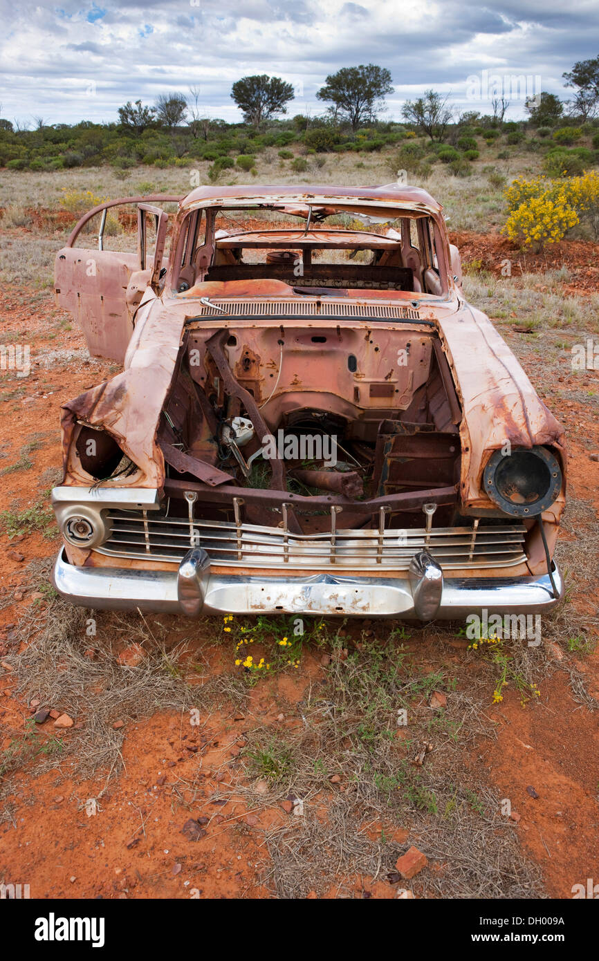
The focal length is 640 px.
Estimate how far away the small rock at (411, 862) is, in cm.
206.8
